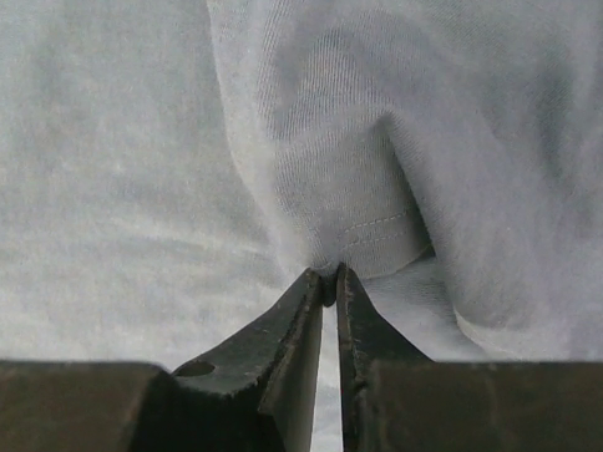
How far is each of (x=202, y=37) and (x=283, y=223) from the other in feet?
0.181

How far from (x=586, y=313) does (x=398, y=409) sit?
0.569 ft

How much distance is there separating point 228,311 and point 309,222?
5.9 cm

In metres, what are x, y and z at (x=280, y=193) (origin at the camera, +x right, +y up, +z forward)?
(-0.006, 0.009, 0.140)

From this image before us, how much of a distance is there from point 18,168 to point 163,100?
53 mm

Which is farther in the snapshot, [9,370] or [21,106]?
[21,106]

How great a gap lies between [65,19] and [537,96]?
129 mm

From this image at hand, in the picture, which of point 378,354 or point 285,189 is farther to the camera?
point 285,189

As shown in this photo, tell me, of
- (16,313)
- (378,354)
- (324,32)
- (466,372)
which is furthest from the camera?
(16,313)

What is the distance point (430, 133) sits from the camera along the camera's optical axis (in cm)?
13.1

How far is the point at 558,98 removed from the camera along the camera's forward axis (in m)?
0.132

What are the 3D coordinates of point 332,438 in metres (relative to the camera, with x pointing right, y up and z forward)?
(0.014, -0.095, 0.219)

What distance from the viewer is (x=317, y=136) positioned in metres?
0.130

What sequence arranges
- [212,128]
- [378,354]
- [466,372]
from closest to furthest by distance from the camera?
[466,372]
[378,354]
[212,128]

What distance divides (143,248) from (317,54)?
90mm

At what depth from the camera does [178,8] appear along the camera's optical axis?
0.416ft

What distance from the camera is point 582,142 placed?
5.47 inches

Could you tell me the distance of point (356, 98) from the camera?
0.414 feet

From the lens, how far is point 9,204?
0.164 metres

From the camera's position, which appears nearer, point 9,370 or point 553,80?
point 9,370

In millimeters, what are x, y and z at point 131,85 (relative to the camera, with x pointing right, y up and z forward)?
(-47, 39, 139)

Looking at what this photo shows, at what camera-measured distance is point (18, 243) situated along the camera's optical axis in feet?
0.567

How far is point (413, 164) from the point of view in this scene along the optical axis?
13.5 centimetres
